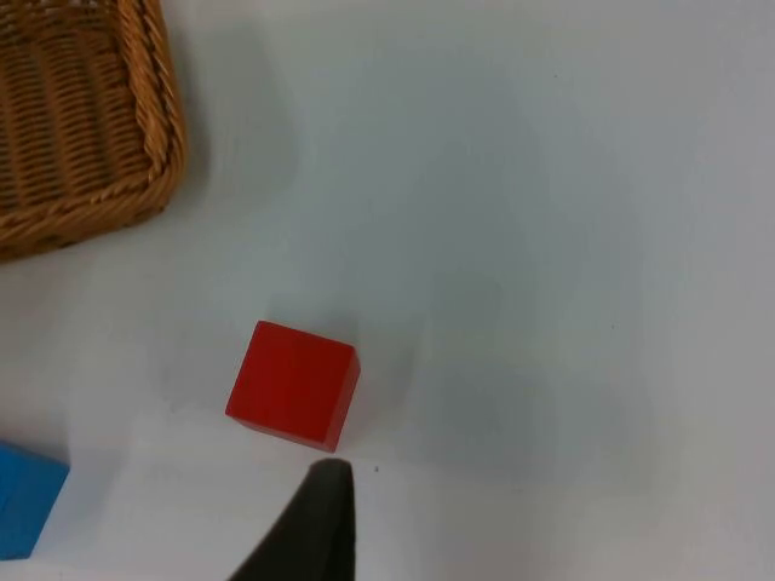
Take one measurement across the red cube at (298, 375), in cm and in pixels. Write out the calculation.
Physical size: about 5.1 cm
Edge pixels: (278, 436), (312, 334)
Apparent size = sqrt((312 - 278)^2 + (436 - 334)^2) = 108 px
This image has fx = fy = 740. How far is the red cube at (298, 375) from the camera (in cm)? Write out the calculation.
Distance = focal length * physical size / apparent size = 740 * 5.1 / 108 = 34.9 cm
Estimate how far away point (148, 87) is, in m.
0.383
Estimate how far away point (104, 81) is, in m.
0.442
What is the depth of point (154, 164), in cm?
36.7
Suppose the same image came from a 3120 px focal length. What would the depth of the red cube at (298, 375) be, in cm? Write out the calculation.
Distance = focal length * physical size / apparent size = 3120 * 5.1 / 108 = 147.3 cm
